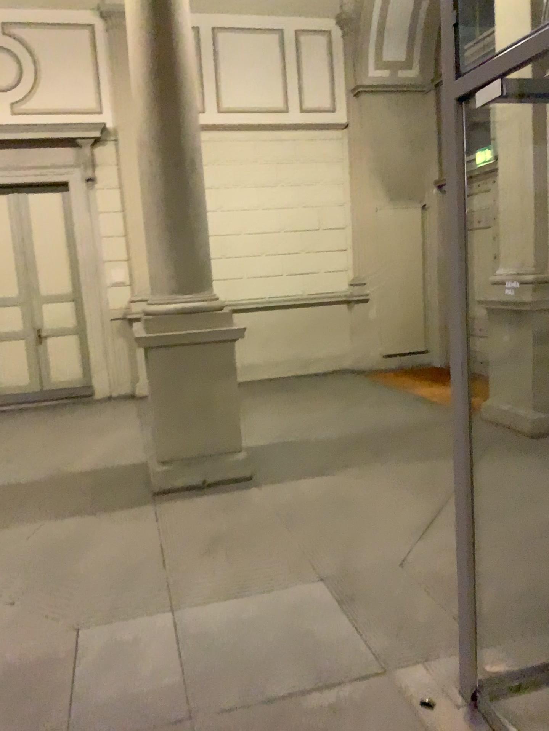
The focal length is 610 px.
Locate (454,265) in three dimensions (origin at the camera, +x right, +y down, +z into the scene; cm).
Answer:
(65, -33, 217)

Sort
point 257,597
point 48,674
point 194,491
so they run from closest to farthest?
point 48,674 < point 257,597 < point 194,491

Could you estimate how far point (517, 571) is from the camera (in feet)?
11.1

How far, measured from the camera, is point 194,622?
311 centimetres

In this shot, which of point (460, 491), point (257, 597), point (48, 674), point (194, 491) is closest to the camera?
point (460, 491)

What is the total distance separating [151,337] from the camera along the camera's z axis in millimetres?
4852

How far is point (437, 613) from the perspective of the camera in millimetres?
3057

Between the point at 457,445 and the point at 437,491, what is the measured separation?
2554 mm

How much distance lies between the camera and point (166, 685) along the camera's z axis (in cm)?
264

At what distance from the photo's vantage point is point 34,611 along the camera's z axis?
10.9ft

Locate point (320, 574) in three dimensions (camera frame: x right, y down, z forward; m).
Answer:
(0.27, 1.25, 3.51)

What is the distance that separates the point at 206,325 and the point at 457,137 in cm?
313

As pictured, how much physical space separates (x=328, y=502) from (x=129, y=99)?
11.7 ft

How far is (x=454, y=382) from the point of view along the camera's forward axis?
220 cm

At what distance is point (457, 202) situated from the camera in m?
2.16

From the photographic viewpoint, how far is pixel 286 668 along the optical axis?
2701 mm

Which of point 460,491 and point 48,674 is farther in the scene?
point 48,674

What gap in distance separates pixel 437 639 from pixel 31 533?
9.53 feet

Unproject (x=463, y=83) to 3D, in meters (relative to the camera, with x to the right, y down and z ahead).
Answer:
(0.64, -0.92, 2.04)

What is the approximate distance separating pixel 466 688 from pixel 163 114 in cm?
442

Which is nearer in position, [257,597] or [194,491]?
[257,597]

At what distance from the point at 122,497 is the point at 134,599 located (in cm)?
165
